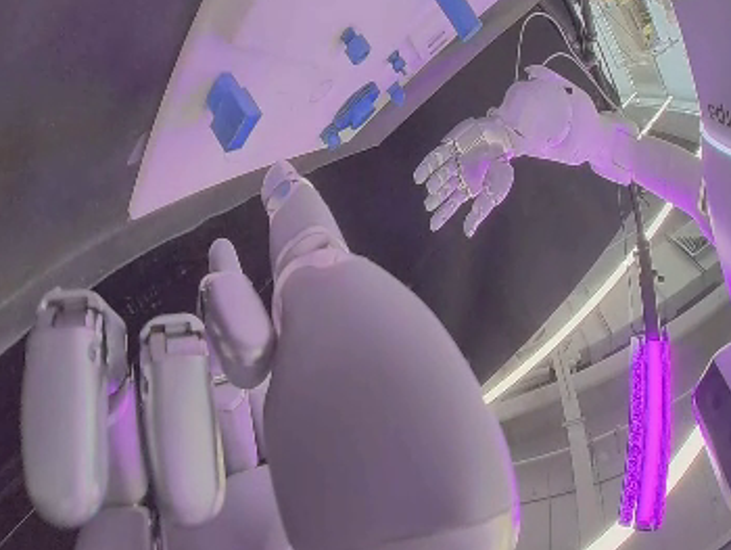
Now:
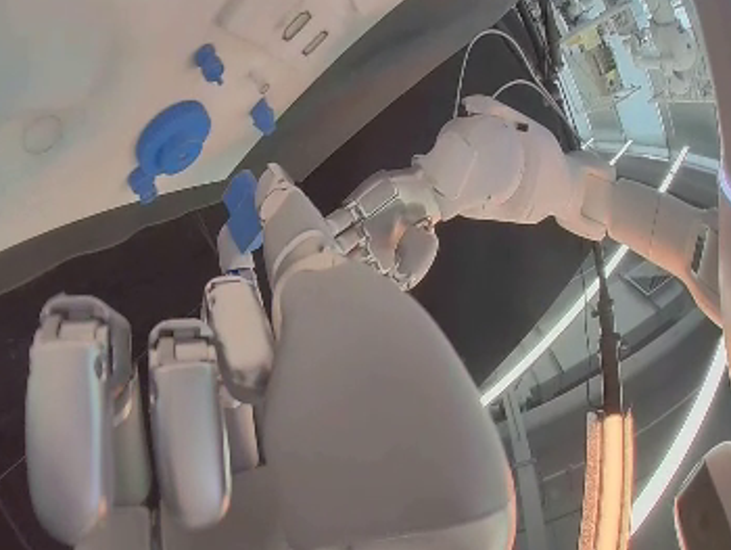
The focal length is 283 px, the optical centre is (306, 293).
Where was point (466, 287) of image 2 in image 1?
[520, 240]
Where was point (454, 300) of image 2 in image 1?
[509, 252]
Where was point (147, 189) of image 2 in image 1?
[336, 135]
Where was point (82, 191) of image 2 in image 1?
[299, 131]
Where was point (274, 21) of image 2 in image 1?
[431, 33]
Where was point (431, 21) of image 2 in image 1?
[498, 14]
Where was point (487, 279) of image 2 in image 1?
[539, 232]
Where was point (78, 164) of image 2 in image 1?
[313, 109]
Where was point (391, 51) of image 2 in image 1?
[469, 37]
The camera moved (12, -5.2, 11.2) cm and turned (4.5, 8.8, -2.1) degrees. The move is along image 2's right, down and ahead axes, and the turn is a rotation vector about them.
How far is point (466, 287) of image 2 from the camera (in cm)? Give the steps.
Same point in image 1: (520, 240)
Lens distortion: too large to triangulate
Depth by eye ≈ 110.6 cm
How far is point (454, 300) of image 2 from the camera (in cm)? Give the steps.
Same point in image 1: (509, 252)
Lens distortion: too large to triangulate
Depth by eye ≈ 112.0 cm
